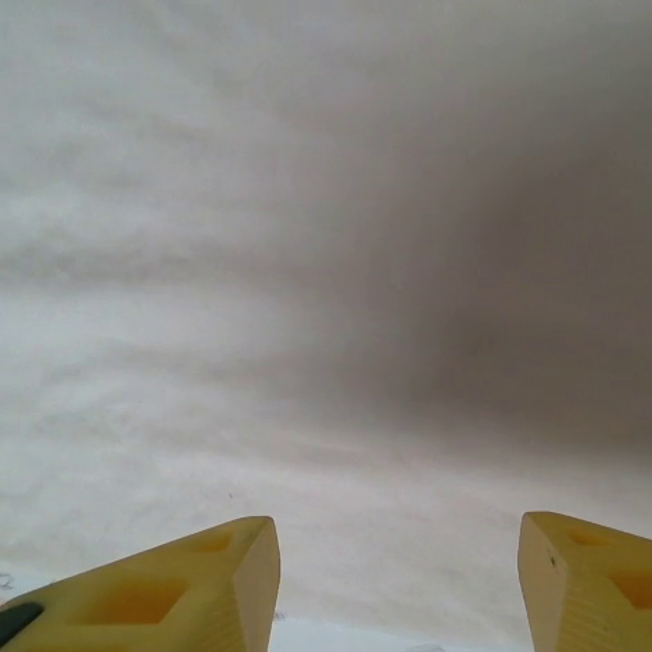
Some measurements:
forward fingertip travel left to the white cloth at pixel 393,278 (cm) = 6
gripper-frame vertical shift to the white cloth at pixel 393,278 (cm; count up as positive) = 3
